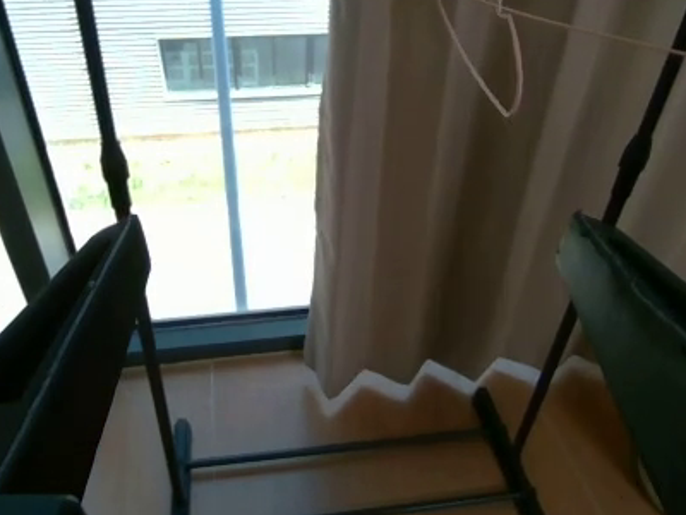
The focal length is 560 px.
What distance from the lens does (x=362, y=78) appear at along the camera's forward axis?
952 millimetres

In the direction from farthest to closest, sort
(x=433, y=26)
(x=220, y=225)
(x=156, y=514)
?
1. (x=220, y=225)
2. (x=156, y=514)
3. (x=433, y=26)

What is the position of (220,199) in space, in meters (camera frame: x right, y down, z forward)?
(-0.295, -0.140, 1.339)

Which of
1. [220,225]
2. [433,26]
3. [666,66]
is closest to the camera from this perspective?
[666,66]

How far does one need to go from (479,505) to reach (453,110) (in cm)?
86.7

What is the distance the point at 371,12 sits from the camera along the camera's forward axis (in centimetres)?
88.4

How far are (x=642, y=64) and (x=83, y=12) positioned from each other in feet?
3.060

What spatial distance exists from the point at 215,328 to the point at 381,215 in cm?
64.1

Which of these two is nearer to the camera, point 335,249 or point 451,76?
point 451,76

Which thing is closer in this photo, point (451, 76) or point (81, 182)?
point (451, 76)

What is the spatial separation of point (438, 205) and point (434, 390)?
0.598 metres

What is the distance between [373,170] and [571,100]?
0.377 metres

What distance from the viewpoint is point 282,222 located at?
141.5cm

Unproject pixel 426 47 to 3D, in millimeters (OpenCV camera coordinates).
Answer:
(137, -352, 942)

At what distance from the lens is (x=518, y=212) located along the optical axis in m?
1.166

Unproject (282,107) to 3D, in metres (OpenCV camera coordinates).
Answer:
(-0.133, -0.327, 1.216)

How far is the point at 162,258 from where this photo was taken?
1.417m

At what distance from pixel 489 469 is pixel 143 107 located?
113.3cm

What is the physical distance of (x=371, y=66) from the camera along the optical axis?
3.107ft

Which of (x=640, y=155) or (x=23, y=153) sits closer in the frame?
(x=640, y=155)

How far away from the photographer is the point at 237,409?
56.36 inches

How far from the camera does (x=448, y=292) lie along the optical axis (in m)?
1.378

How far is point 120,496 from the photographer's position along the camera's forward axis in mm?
1235
